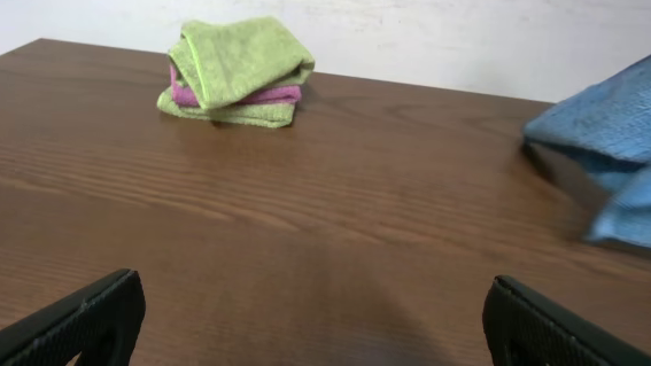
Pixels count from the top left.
Suppose the photo fades out column by column, beginning on the left. Is the blue cloth @ <609, 126> gone before the middle of the picture?
Answer:
no
To blur out the part of the blue cloth @ <609, 126> for privacy, which half of the image should I blur, left or right?
Answer:
right
